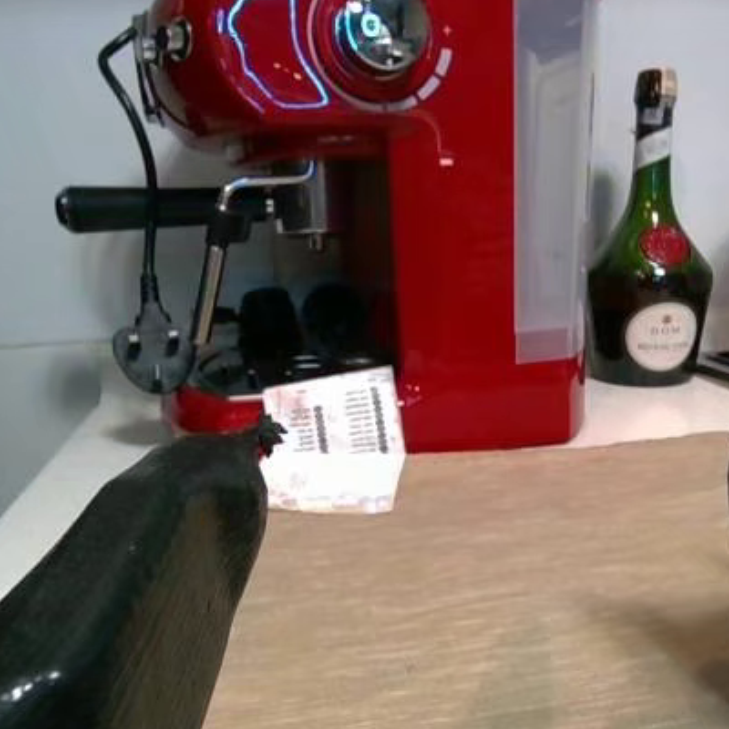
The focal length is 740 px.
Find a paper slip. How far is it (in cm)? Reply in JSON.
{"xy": [338, 460], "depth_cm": 39.2}
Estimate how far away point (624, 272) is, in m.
0.564
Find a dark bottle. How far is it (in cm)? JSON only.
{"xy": [649, 283], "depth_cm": 55.6}
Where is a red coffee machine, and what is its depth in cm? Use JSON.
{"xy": [390, 92], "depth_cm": 37.8}
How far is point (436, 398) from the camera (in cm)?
41.8
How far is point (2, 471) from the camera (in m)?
0.579
